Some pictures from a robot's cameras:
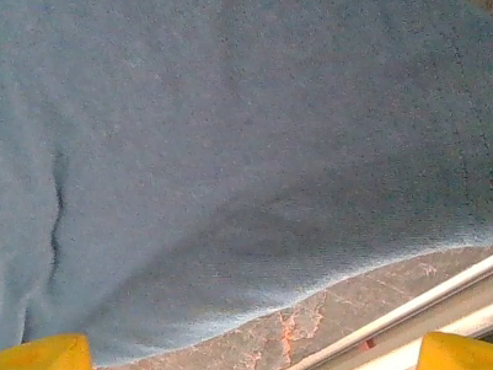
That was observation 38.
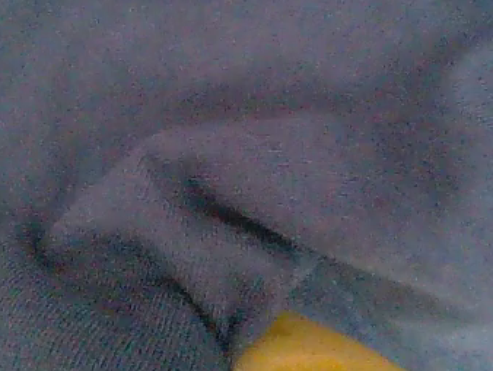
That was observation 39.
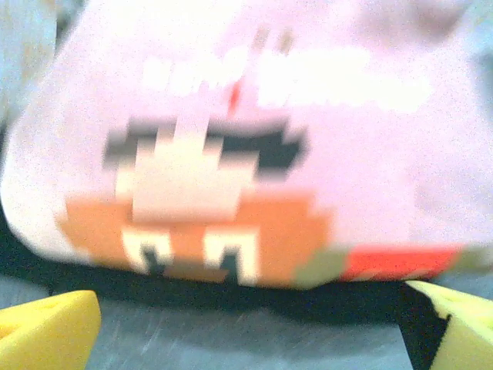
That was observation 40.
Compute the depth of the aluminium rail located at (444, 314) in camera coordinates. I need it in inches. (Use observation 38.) 7.3
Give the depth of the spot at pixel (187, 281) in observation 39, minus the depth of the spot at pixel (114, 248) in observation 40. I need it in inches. -1.7
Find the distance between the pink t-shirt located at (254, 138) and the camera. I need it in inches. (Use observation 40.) 5.0
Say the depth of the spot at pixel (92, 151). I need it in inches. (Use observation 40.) 4.9
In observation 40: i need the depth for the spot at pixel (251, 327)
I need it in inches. 7.7
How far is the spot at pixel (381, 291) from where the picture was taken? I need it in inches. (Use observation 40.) 5.5
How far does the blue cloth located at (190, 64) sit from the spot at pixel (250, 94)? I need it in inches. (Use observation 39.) 0.4
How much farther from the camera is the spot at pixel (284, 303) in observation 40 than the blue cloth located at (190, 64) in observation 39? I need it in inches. 2.4
